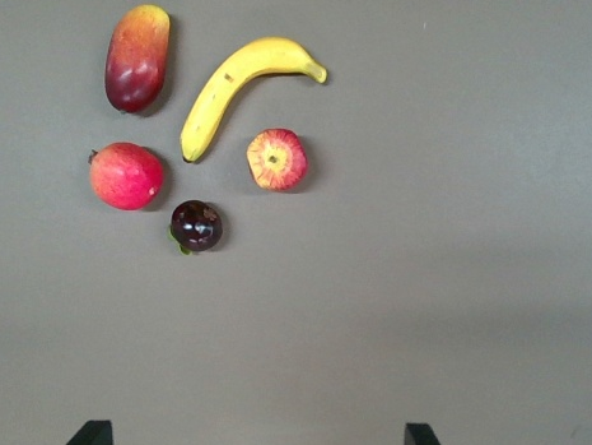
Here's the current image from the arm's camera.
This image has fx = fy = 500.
Q1. Suppose someone rolled the curved yellow banana directly at the red-yellow mango-like fruit @ (139, 42). Would it head toward the left or right of the photo?
[A] right
[B] left
A1. [B] left

Q2. Suppose the image were accidentally flipped horizontally. Would the red-yellow mango-like fruit @ (139, 42) then show up to the left or right of the curved yellow banana?
[A] left
[B] right
A2. [B] right

